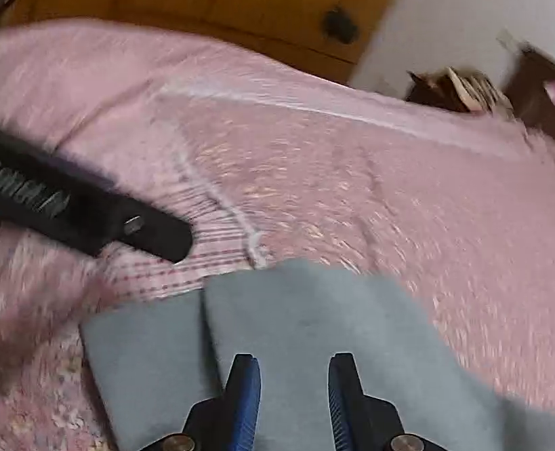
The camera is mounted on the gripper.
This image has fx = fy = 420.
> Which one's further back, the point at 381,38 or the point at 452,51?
the point at 381,38
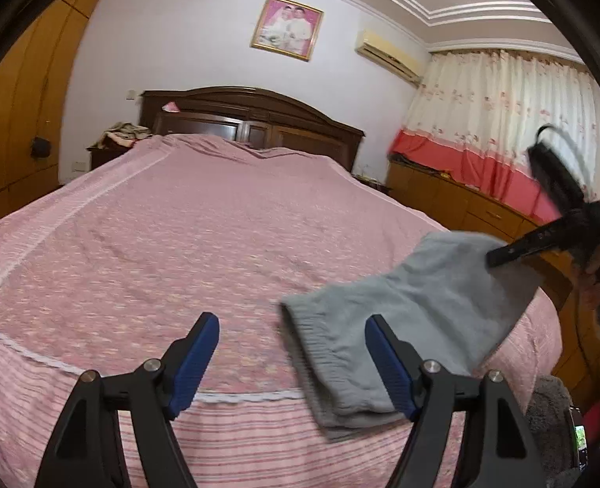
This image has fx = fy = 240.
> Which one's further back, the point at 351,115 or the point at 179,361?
the point at 351,115
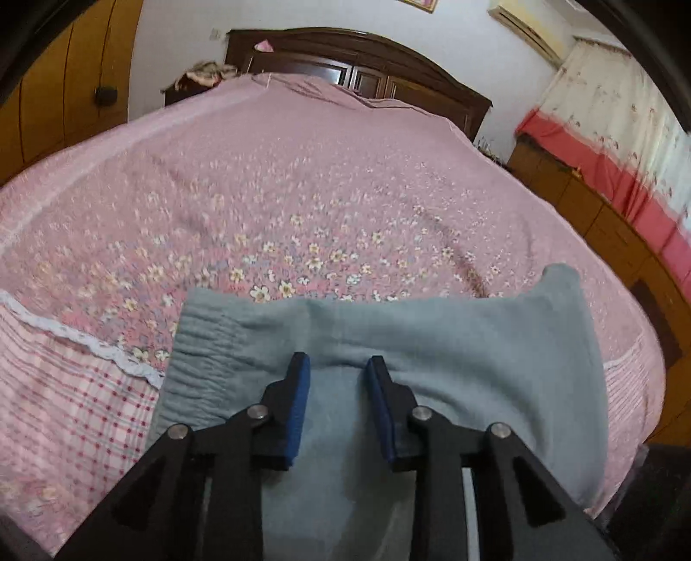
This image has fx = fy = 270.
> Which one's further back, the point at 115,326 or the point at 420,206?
the point at 420,206
